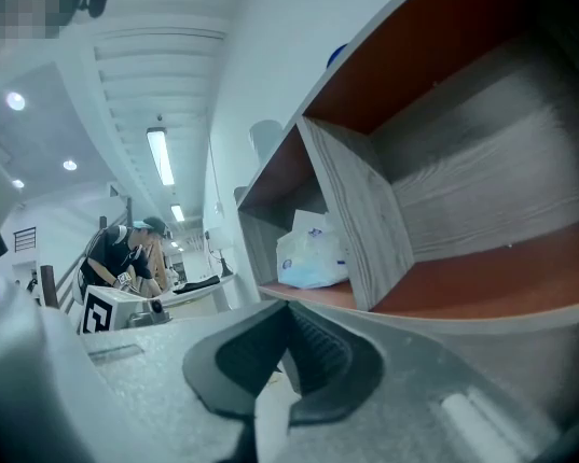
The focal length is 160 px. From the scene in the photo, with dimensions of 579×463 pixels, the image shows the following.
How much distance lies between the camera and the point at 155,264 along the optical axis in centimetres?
294.4

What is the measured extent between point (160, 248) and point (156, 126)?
2.801 metres

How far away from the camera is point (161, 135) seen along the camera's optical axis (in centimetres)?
125.8

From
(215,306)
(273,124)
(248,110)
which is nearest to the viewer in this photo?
(273,124)

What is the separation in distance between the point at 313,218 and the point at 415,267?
0.178 meters

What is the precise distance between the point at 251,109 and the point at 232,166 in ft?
1.276

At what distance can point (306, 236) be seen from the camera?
0.274 metres

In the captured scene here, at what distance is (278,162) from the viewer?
0.764ft

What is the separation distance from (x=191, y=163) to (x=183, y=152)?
0.294 meters

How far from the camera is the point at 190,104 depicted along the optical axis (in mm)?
1386

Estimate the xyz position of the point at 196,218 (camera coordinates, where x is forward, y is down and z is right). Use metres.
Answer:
(3.767, -0.315, -2.334)

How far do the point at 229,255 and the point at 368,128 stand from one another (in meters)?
1.269

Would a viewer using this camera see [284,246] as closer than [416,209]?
No

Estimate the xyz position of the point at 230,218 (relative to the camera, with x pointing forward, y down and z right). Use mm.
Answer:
(1125, -94, -425)

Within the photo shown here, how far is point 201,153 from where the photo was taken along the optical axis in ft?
7.243

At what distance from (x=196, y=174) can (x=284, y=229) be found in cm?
297.5

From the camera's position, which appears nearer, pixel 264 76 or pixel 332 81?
pixel 332 81

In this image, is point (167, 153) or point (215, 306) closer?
point (215, 306)

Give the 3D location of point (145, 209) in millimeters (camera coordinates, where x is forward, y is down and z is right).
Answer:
(2846, -430, -3153)

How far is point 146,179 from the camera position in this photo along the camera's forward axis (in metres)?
2.225

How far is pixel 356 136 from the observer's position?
19.2 centimetres

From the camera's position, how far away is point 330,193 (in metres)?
0.141

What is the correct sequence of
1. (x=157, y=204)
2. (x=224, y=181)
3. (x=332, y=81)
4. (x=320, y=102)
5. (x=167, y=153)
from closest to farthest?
(x=332, y=81) → (x=320, y=102) → (x=224, y=181) → (x=167, y=153) → (x=157, y=204)
